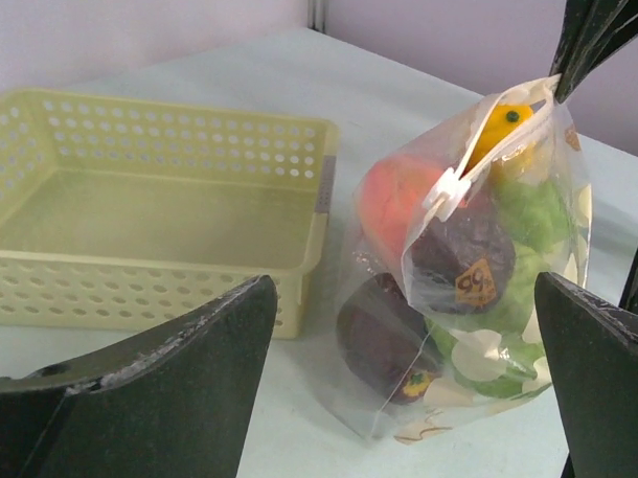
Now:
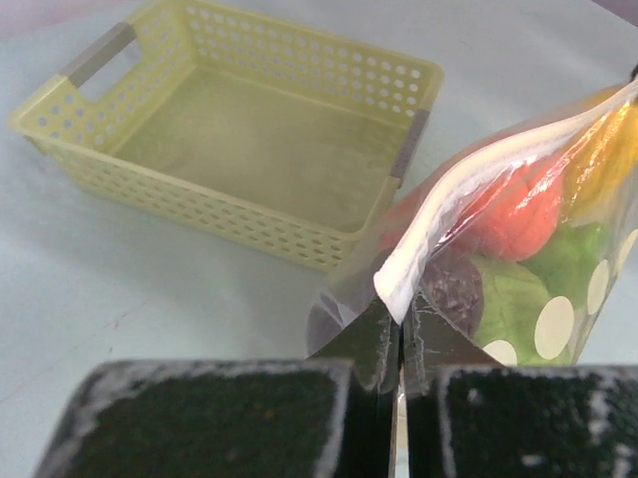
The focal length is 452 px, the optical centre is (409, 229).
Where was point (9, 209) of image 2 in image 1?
out of view
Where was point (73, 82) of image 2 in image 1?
out of view
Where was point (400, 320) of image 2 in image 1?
moved
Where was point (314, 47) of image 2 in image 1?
[200, 123]
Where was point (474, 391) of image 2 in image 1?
on the gripper
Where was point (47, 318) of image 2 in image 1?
out of view
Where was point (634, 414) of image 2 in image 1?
on the gripper
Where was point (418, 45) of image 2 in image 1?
hidden
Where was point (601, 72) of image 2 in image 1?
hidden
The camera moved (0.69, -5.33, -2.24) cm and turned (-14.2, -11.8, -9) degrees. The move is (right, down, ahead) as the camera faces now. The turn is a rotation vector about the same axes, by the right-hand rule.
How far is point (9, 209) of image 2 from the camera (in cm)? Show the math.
Match in image 1: out of view, so can't triangulate
Depth by eye: about 38.4 cm
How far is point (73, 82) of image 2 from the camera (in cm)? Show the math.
Match in image 1: out of view, so can't triangulate
Depth by eye: about 37.2 cm
